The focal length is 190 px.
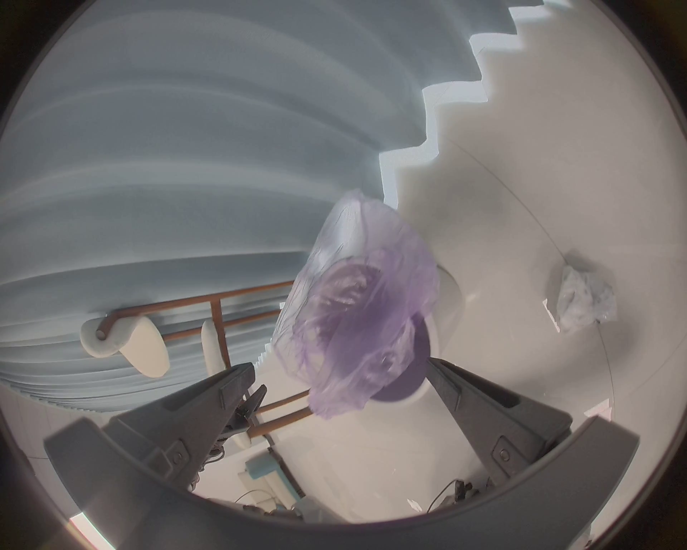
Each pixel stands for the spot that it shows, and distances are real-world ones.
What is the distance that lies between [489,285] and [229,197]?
0.562 m

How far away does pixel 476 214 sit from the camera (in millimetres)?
310

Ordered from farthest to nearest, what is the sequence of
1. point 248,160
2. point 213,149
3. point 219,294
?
point 219,294
point 248,160
point 213,149

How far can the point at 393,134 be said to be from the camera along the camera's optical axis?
1.087 feet

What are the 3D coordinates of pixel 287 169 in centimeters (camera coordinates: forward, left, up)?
(26.1, 8.6, 16.6)

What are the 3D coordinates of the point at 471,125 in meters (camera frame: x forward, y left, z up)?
(0.267, -0.267, 0.308)

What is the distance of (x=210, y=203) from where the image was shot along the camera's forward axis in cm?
31.4

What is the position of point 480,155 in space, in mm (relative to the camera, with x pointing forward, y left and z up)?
(277, -277, 239)

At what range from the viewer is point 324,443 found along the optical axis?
0.904m

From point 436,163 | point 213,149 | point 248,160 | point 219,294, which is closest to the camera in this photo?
point 213,149

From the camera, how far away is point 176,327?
21.38 inches

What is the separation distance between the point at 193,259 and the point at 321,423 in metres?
1.042

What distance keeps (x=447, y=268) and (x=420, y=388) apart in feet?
0.878

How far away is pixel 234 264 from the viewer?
49.1 cm

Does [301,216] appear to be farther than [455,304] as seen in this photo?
Yes

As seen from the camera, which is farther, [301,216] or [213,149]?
[301,216]

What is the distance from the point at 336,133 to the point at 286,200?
198 mm

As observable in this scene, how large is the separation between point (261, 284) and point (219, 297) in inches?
5.17

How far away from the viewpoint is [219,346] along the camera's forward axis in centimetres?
39.7

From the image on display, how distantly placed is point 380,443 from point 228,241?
0.845m

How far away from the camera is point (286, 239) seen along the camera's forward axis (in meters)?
0.460

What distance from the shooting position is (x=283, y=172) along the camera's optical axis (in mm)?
261

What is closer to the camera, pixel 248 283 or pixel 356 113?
pixel 356 113
